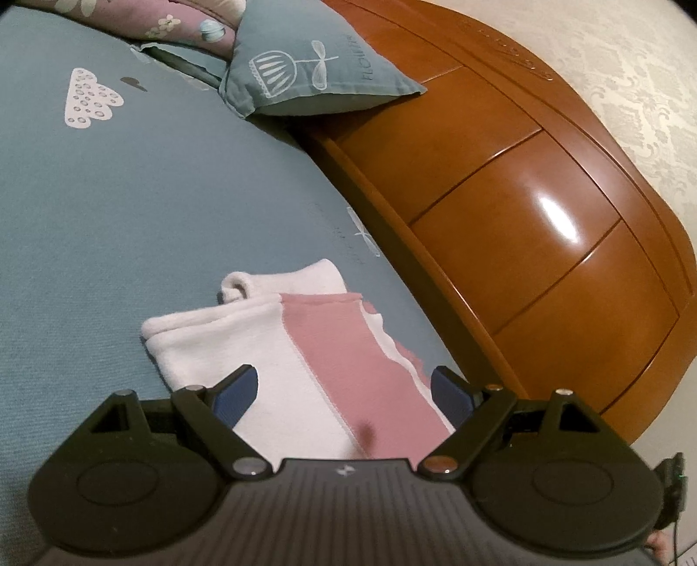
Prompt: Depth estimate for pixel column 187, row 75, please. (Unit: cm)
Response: About 43.9 centimetres

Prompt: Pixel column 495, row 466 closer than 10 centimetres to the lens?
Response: Yes

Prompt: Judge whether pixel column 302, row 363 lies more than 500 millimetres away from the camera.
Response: No

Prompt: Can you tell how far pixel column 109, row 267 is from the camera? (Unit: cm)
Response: About 14.5 centimetres

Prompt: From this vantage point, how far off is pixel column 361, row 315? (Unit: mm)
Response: About 309 millimetres

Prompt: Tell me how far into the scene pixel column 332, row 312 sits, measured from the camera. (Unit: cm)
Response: About 27.3 centimetres

